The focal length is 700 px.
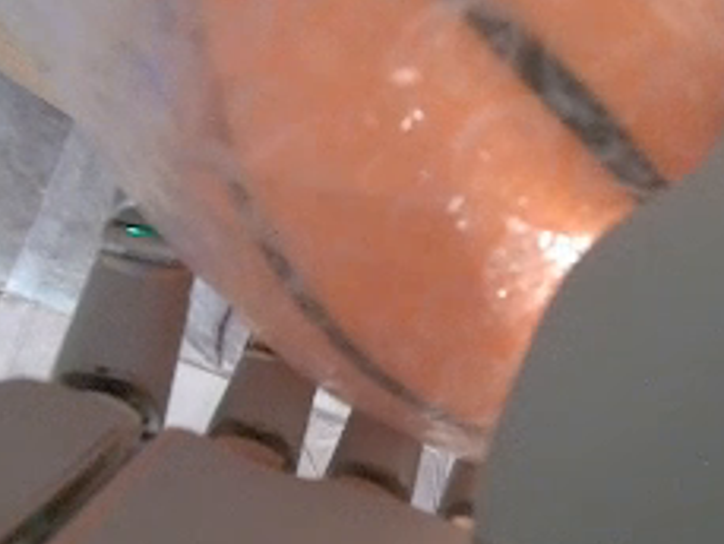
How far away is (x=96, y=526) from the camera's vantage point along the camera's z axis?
0.062 meters

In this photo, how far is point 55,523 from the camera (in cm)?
6.2

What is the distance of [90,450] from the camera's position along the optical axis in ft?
0.231

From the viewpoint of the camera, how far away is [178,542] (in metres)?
0.062
